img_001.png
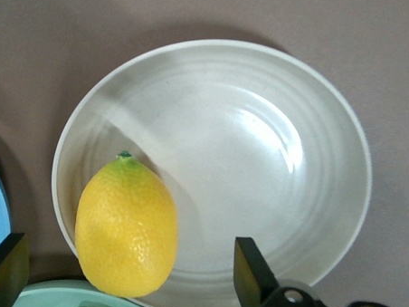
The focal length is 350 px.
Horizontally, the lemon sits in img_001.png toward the left.
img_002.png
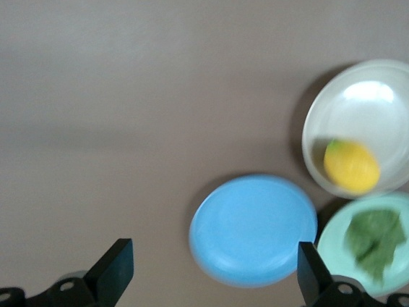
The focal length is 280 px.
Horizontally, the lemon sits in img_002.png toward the right.
